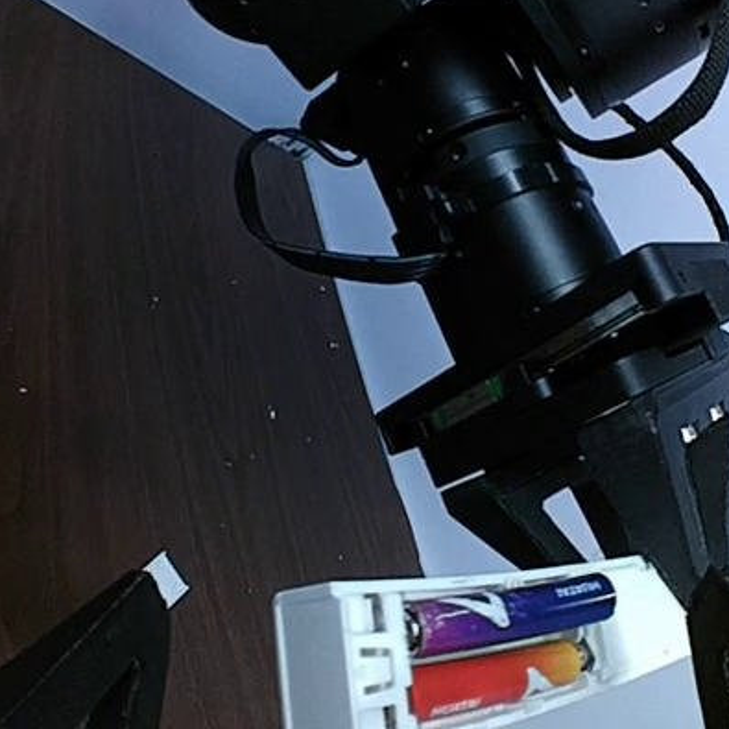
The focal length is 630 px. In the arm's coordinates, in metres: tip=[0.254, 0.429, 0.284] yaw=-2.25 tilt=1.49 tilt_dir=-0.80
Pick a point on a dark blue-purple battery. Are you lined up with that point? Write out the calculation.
Dark blue-purple battery: at (445, 626)
Going straight down, the gripper lands at: (430, 617)
Gap right in the picture ≈ 0.002 m
Gap up in the picture ≈ -0.001 m
Picture right, in the arm's axes = (cos(yaw), sin(yaw)) = (cos(-2.25), sin(-2.25)) = (-0.628, -0.778)
Picture up, in the arm's axes = (-sin(yaw), cos(yaw)) = (0.778, -0.628)
Move = gap right × picture right + gap up × picture up = 0.002 × (-0.628, -0.778) + (-0.001) × (0.778, -0.628) = (-0.002, -0.001) m
New position = tip + move = (0.254, 0.429) + (-0.002, -0.001) = (0.252, 0.428) m
Distance to move = √((-0.002)² + (-0.001)²) = 0.002 m
Lined up (within 0.02 m)? 0.002 < 0.02, so yes
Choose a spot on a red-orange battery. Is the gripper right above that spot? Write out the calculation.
Red-orange battery: at (504, 678)
Going straight down, the gripper lands at: (430, 617)
Gap right in the picture ≈ 0.018 m
Gap up in the picture ≈ -0.006 m
Picture right, in the arm's axes = (cos(yaw), sin(yaw)) = (cos(-2.25), sin(-2.25)) = (-0.628, -0.778)
Picture up, in the arm's axes = (-sin(yaw), cos(yaw)) = (0.778, -0.628)
Move = gap right × picture right + gap up × picture up = 0.018 × (-0.628, -0.778) + (-0.006) × (0.778, -0.628) = (-0.016, -0.010) m
New position = tip + move = (0.254, 0.429) + (-0.016, -0.010) = (0.238, 0.419) m
Distance to move = √((-0.016)² + (-0.010)²) = 0.019 m
Lined up (within 0.02 m)? 0.019 < 0.02, so yes
